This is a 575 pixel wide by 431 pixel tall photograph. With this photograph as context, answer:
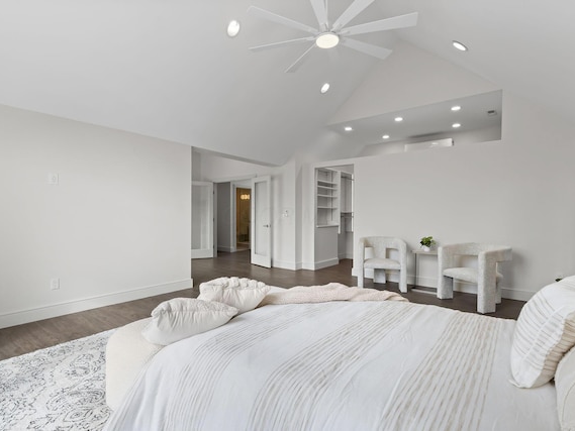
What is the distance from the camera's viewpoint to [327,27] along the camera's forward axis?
274 centimetres

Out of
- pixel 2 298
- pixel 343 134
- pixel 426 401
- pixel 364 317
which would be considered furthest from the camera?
pixel 343 134

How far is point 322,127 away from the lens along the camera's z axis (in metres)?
6.38

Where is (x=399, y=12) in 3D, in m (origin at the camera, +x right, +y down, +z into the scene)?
(1.50, -2.72, 4.13)

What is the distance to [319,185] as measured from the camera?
683cm

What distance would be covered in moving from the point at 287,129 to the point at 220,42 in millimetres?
2347

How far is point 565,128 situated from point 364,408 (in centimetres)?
498

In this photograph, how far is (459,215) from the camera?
15.8 feet

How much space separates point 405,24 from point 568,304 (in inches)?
96.5

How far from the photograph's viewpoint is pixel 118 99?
3569 millimetres

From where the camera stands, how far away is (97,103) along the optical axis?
11.5ft

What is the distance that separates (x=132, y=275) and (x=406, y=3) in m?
4.93

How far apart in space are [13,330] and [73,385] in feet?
5.52

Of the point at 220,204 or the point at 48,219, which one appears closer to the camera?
the point at 48,219

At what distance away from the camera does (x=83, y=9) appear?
2612 mm

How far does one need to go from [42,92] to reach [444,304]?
5300 millimetres

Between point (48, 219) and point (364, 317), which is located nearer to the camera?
point (364, 317)

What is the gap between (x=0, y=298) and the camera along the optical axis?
10.4 ft

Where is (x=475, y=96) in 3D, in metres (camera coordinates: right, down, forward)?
(2.89, -1.83, 4.74)

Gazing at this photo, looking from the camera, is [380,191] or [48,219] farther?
[380,191]

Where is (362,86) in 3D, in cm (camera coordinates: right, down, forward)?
(141, -244, 580)

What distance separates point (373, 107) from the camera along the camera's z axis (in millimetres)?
5683

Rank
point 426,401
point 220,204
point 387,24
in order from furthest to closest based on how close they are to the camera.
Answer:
point 220,204, point 387,24, point 426,401
